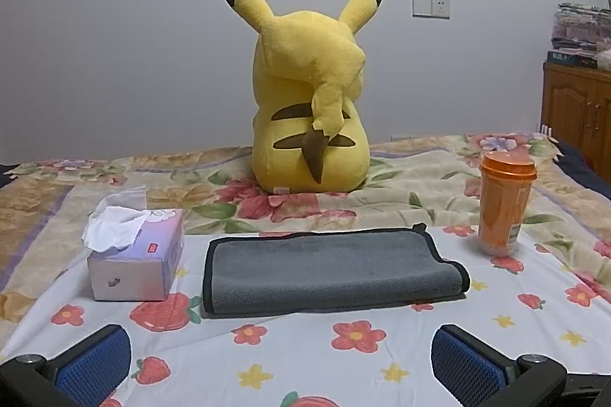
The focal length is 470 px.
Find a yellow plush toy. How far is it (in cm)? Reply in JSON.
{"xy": [309, 144], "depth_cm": 80.5}
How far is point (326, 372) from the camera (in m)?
0.387
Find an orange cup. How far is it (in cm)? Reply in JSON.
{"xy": [508, 178], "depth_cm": 54.0}
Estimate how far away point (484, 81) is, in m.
1.809
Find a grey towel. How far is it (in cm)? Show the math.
Location: (379, 267)
Opposite edges: (204, 279), (457, 262)
Size in the image = √((457 - 204)² + (279 - 262)²) = 254 px
True size ≈ 28.7 cm
Depth = focal length · true size / size in the image = 470 · 28.7 / 254 = 53.1 cm
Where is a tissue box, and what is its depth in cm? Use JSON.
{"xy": [138, 272], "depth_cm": 48.4}
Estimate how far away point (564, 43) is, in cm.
165.3
